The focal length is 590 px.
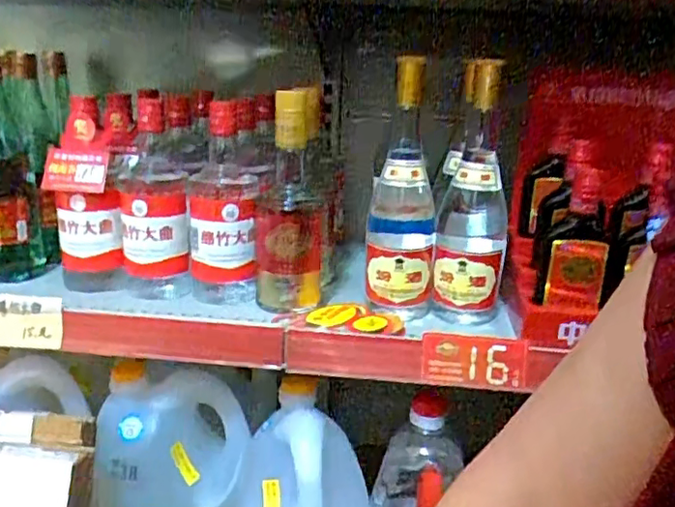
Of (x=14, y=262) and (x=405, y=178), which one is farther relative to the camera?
(x=14, y=262)

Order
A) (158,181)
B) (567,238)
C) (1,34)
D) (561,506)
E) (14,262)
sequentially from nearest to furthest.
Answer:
(561,506) < (567,238) < (158,181) < (14,262) < (1,34)

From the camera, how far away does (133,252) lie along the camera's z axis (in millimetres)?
671

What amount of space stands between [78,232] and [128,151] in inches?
4.76

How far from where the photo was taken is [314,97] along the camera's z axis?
790mm

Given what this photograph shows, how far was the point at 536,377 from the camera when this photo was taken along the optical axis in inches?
22.26

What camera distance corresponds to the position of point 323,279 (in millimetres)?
708

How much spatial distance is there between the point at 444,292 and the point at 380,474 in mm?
229

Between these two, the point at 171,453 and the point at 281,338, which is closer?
the point at 281,338

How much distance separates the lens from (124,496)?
0.679m

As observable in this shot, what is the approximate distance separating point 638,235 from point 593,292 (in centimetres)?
7.0

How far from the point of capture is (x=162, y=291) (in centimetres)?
68.3

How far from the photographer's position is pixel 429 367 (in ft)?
1.884

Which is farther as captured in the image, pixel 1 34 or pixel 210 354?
pixel 1 34

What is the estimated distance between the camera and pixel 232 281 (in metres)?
0.678

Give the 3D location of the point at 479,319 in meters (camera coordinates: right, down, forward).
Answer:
(0.156, 0.073, 0.656)

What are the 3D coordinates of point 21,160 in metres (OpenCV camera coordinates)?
(-0.382, -0.113, 0.718)

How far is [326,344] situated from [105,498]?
32.6 centimetres

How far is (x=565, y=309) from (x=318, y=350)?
9.74 inches

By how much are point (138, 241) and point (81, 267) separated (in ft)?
0.296

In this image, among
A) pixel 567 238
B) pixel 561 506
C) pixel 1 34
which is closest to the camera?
pixel 561 506

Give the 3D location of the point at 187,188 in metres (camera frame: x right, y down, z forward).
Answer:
(-0.165, -0.071, 0.650)

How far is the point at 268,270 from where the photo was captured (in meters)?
0.678
